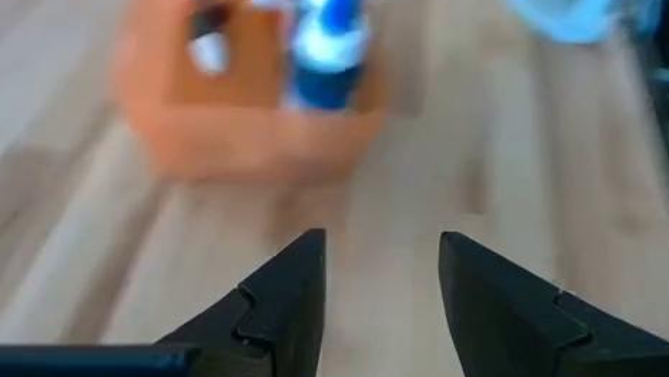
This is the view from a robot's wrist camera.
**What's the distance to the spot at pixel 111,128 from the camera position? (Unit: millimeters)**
264

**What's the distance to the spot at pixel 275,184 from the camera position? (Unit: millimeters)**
263

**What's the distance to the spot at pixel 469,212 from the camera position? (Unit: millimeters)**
276

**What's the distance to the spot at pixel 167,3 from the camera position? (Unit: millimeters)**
327

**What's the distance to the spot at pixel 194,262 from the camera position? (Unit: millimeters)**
232

